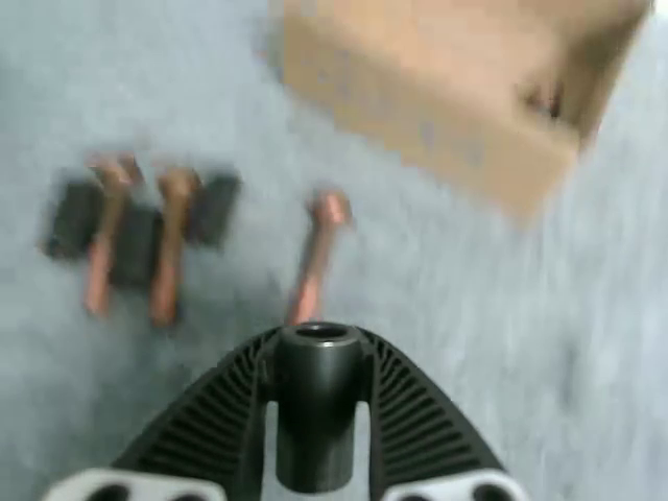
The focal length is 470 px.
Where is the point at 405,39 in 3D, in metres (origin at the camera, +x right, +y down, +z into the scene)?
(0.036, -0.131, 0.292)

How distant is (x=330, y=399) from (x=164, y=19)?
270 mm

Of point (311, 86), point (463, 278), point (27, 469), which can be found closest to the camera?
point (27, 469)

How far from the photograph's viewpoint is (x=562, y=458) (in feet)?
0.594

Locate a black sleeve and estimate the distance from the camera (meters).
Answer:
[315, 401], 0.100 meters

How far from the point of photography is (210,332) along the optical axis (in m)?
0.192

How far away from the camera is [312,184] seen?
23.4 cm

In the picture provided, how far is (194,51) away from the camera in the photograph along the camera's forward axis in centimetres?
27.1

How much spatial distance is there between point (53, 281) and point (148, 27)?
0.539 feet

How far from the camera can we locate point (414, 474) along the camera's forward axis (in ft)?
0.256

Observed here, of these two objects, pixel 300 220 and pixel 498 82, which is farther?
pixel 498 82

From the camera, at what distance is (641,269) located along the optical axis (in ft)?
0.749

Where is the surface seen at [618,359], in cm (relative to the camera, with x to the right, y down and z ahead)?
(11.7, 4.7, 20.4)

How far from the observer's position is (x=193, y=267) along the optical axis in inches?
8.10

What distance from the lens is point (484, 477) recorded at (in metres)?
0.075

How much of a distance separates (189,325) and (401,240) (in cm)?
10.1

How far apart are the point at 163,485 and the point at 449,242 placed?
0.582ft

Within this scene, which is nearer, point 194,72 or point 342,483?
point 342,483
